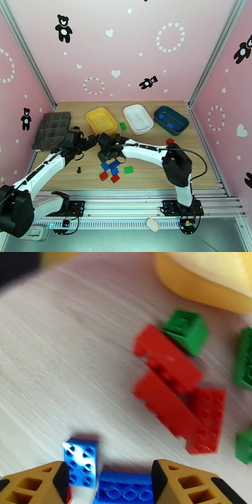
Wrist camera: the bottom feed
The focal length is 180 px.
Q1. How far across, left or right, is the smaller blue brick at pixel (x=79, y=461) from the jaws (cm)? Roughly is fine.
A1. Probably 3 cm left.

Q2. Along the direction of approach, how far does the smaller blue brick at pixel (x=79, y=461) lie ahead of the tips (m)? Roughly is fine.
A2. Looks like 0.04 m.

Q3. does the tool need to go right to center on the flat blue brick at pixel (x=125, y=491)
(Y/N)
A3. Y.

